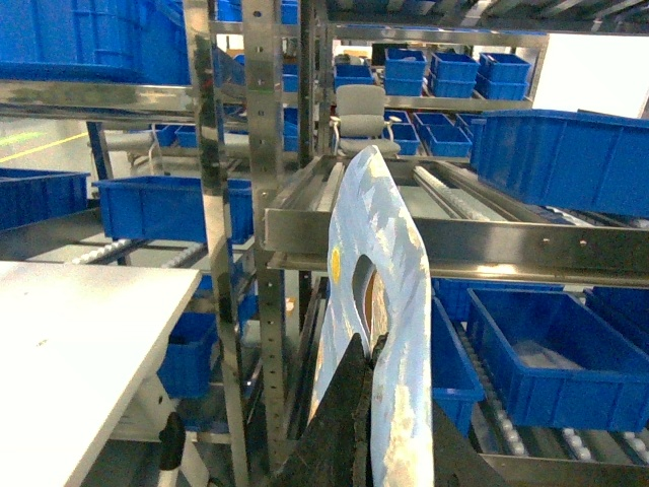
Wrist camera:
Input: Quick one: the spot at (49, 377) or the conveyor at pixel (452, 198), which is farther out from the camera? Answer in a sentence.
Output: Of the conveyor at pixel (452, 198) and the spot at (49, 377), the camera is farther from the conveyor at pixel (452, 198).
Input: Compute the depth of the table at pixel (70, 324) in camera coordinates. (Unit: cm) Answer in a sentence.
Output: In camera coordinates, the table at pixel (70, 324) has a depth of 64.3 centimeters.
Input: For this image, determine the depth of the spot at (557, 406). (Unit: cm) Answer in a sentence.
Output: The camera is separated from the spot at (557, 406) by 98.4 centimeters.
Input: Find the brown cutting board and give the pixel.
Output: No brown cutting board in view, so I can't say.
